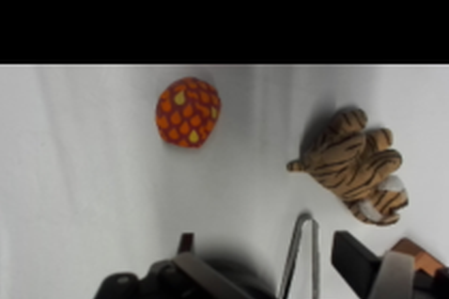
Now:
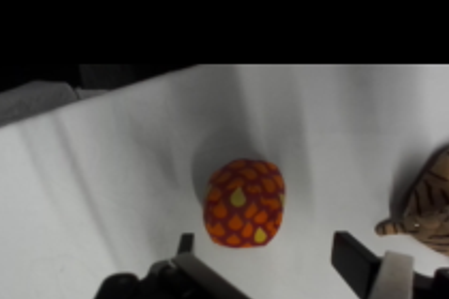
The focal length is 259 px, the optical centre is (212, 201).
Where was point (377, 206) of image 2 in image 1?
[290, 147]
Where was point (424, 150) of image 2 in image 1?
[330, 110]
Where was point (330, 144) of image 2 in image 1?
[263, 89]
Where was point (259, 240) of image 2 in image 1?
[193, 140]
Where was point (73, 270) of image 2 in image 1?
[50, 146]
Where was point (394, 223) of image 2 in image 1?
[299, 162]
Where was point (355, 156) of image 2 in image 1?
[280, 104]
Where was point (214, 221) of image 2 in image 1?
[161, 113]
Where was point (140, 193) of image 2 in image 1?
[113, 94]
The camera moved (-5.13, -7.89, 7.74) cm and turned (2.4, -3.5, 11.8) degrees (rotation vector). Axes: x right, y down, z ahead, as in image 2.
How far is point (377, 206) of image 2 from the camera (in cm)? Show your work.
Same point in image 1: (290, 147)
Lens distortion: small
Corrected for the turn = (290, 147) rotated by (-2.4, 3.5, -11.8) degrees = (295, 141)
Disparity in x = 295 − 377 = -82 px
Pixels from centre = 295 − 212 = 83 px
Depth = (focal length × move right − pixels from centre × move ahead) / disparity = (259 × (-5.13) − 83 × 7.74) / (-82) = (-1328.67 − 642.42) / (-82) = -1971.09 / (-82) = 24.0 cm
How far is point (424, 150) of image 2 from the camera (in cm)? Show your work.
Same point in image 1: (330, 110)
Lens distortion: small
Corrected for the turn = (330, 110) rotated by (-2.4, 3.5, -11.8) degrees = (327, 96)
Disparity in x = 327 − 424 = -97 px
Pixels from centre = 327 − 212 = 115 px
Depth = (focal length × move right − pixels from centre × move ahead) / disparity = (259 × (-5.13) − 115 × 7.74) / (-97) = (-1328.67 − 890.1) / (-97) = -2218.77 / (-97) = 22.9 cm
